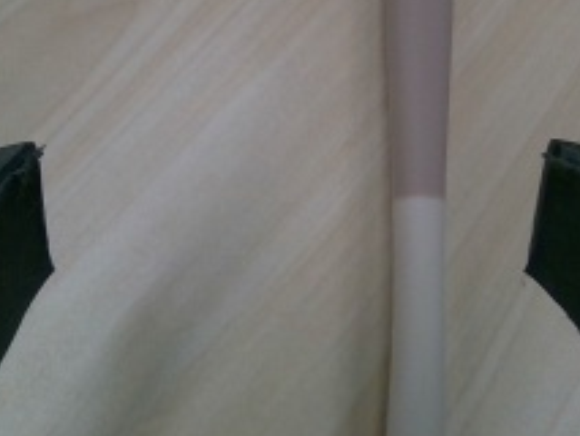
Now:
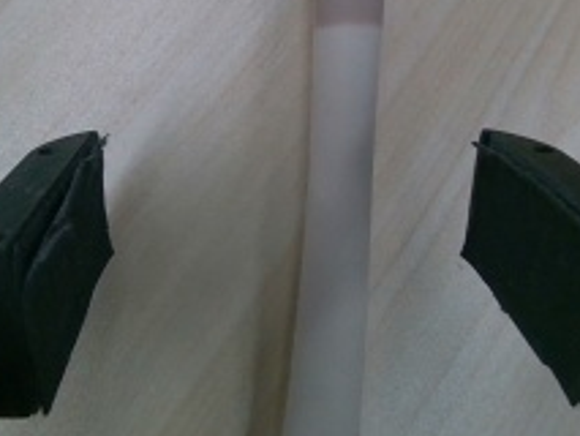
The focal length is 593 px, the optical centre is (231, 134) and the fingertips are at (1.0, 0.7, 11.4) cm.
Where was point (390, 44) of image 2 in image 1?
[453, 214]
